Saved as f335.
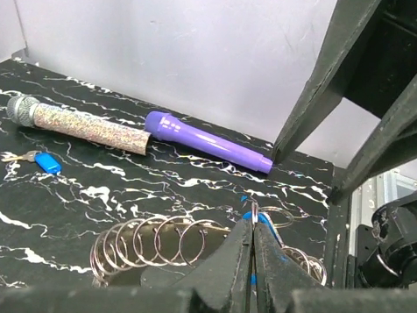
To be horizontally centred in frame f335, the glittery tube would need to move right.
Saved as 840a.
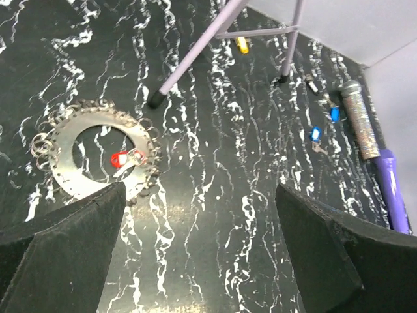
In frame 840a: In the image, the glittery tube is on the right.
